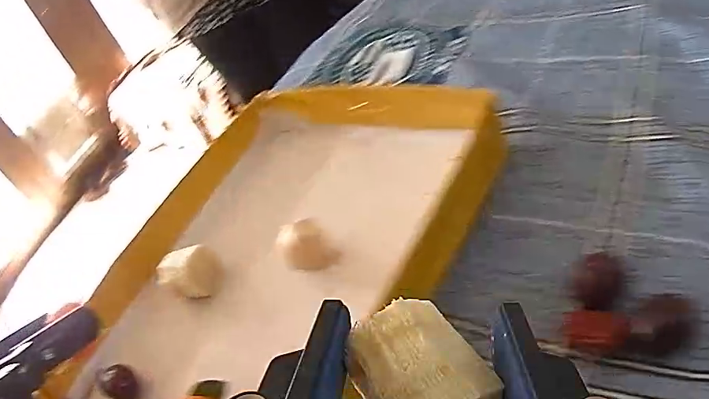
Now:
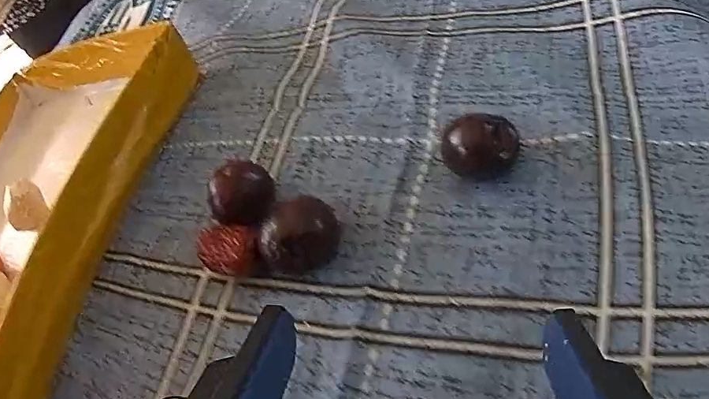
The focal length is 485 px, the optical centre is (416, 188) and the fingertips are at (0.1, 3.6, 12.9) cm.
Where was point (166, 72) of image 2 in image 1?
[490, 143]
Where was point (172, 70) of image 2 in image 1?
[493, 139]
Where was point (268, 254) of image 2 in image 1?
[644, 342]
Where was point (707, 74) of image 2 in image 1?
out of view
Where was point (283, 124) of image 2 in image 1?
[612, 216]
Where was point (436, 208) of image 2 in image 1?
out of view
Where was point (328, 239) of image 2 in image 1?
[683, 330]
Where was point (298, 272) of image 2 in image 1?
[654, 356]
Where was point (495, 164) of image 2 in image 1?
out of view
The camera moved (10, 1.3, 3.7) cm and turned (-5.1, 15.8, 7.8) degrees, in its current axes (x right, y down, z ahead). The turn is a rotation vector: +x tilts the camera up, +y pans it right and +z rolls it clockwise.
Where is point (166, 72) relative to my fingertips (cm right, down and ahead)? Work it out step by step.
Match in image 1: (490, 143)
Lens distortion: too large to triangulate
Depth by eye ≈ 24.1 cm
Right of the camera ≈ -14.1 cm
Down from the camera ≈ -6.5 cm
Offset = (right, down, depth) - fingertips = (-14.1, -6.5, 24.1) - (0.1, 3.6, 12.9) = (-14.2, -10.1, 11.2) cm
Between the fingers? no
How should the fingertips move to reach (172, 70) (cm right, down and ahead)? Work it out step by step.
Match in image 1: (493, 139)
Lens distortion: too large to triangulate
Depth by eye ≈ 24.6 cm
Right of the camera ≈ -14.0 cm
Down from the camera ≈ -6.8 cm
Offset = (right, down, depth) - fingertips = (-14.0, -6.8, 24.6) - (0.1, 3.6, 12.9) = (-14.1, -10.4, 11.7) cm
Between the fingers? no
